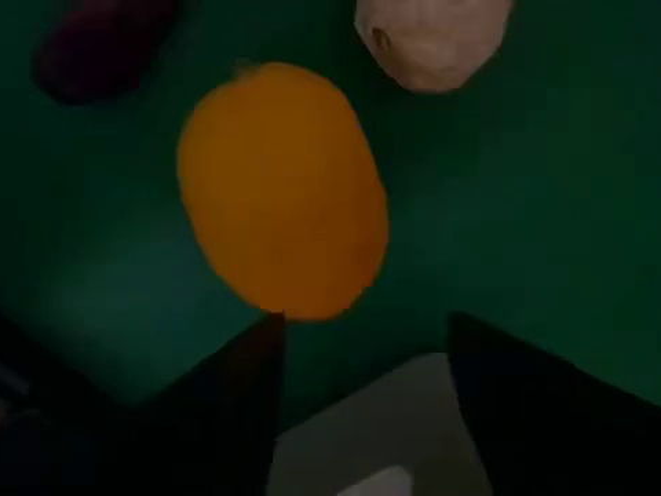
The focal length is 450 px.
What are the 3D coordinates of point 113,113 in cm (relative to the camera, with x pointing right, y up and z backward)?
(-7.4, 4.6, -15.1)

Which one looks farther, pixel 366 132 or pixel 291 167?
pixel 366 132

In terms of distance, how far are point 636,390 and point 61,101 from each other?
0.948 feet

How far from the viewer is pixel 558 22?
154 mm

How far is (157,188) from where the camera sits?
16.2 centimetres

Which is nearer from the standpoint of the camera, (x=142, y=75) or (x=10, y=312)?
(x=142, y=75)

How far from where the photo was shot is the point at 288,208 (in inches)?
4.57

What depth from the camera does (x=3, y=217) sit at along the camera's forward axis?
16.0 centimetres

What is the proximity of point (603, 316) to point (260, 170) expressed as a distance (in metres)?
0.182

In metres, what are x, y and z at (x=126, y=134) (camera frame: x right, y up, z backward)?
(-0.071, 0.039, -0.154)

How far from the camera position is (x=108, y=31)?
13.2 centimetres

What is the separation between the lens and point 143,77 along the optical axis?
0.484 feet

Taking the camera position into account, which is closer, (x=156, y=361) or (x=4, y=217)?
(x=4, y=217)

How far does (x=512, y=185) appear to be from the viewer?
17.7cm

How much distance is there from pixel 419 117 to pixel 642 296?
0.140 m

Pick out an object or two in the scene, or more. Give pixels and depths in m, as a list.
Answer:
- orange citrus [282,186]: 0.114 m

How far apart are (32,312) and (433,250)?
0.537ft

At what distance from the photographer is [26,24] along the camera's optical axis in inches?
5.43
